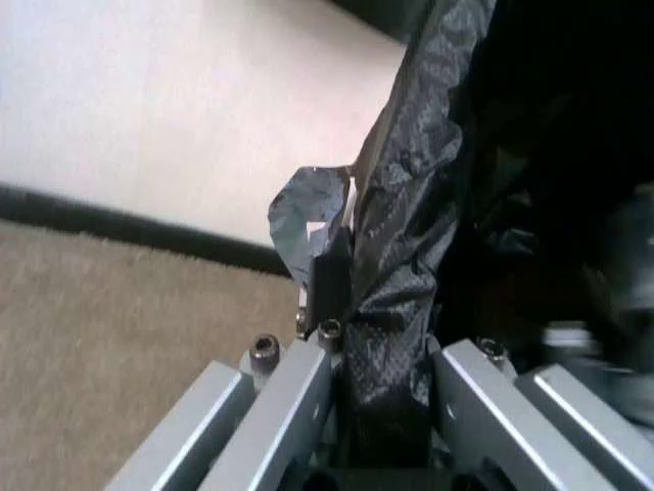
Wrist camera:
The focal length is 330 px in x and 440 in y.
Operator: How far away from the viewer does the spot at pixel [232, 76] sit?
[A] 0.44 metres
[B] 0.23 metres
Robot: A
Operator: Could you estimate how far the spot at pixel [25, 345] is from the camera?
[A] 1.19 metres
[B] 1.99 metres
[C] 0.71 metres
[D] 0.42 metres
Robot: D
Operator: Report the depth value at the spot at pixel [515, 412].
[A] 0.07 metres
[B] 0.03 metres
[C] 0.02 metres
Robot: A
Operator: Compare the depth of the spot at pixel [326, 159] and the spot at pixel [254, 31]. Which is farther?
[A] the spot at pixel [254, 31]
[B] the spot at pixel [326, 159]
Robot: B
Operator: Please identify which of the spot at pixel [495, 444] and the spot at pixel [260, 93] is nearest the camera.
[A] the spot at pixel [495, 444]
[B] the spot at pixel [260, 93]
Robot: A
